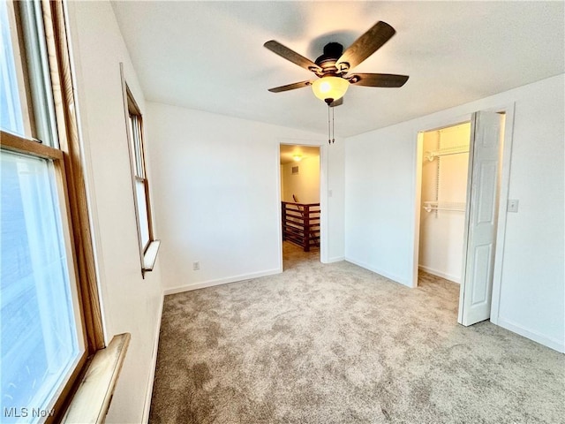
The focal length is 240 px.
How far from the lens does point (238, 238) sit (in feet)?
11.0

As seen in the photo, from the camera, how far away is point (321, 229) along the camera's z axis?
411 centimetres

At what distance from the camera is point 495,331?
84.1 inches

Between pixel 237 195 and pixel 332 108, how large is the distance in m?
1.64

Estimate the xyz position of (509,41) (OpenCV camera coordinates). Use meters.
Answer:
(1.40, -1.04, 1.45)

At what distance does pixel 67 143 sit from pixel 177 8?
1.06 metres

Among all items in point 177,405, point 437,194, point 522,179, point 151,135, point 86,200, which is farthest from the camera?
point 437,194

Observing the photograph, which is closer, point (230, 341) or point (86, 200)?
point (86, 200)

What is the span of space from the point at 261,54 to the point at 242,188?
73.4 inches

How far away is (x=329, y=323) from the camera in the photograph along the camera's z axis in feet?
7.52

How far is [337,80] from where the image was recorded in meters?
1.56

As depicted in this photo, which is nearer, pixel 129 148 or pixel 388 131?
pixel 129 148

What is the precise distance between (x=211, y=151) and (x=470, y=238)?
9.83 feet

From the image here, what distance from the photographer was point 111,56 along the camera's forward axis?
125 centimetres

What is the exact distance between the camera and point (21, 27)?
0.64 meters

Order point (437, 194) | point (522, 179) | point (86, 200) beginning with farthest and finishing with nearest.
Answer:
point (437, 194) > point (522, 179) > point (86, 200)

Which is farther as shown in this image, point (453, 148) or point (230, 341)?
point (453, 148)

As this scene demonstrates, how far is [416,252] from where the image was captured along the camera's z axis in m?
3.03

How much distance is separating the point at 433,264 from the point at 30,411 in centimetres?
414

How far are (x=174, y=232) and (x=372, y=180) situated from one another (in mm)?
2899

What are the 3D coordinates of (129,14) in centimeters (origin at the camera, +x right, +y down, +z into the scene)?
(-87, -113, 134)

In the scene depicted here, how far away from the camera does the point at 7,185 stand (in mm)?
542

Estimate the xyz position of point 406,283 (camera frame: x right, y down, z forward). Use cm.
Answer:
(164, 94, 311)
